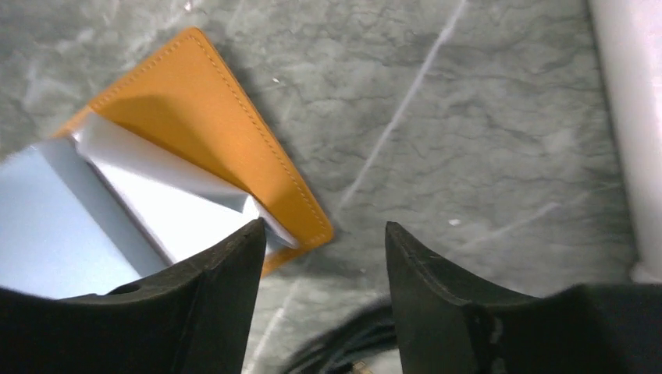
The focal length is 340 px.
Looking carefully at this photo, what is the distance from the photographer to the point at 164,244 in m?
0.15

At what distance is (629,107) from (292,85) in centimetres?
13.4

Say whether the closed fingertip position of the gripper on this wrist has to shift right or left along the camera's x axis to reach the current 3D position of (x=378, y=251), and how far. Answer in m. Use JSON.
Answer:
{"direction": "right", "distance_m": 0.025}

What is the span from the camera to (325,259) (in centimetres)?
16.0

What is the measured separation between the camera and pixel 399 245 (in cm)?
11.1

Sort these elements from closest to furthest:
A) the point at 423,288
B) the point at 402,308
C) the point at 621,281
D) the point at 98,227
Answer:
the point at 423,288 → the point at 402,308 → the point at 98,227 → the point at 621,281

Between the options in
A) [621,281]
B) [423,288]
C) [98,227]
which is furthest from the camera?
[621,281]

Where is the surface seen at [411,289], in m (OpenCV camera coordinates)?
(0.020, 0.028, 0.092)

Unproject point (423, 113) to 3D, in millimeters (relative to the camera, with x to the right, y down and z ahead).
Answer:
(37, -31, 147)

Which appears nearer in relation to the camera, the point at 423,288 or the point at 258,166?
the point at 423,288

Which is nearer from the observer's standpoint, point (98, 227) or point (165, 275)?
point (165, 275)

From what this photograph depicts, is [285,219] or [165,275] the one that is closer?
[165,275]

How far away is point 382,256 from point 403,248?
0.06 meters

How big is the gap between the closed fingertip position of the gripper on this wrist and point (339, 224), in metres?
0.01

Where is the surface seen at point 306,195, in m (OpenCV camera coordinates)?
(-0.014, 0.004, 0.152)

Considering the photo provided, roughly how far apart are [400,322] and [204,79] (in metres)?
0.12

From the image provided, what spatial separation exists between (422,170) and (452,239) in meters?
0.04

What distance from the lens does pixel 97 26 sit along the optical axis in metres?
0.14

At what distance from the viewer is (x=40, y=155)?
5.25 inches

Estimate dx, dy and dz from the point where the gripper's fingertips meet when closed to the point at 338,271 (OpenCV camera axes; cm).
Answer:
(0.6, 2.2, 1.2)

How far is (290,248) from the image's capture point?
0.16 meters

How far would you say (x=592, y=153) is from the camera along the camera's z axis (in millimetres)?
150

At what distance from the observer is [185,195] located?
0.15m

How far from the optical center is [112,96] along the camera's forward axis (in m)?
0.14

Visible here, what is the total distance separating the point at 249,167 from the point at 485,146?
0.10 m

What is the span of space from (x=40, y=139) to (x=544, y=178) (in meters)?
0.23

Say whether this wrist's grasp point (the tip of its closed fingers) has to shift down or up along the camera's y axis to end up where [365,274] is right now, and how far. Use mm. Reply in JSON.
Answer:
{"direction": "down", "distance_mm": 24}
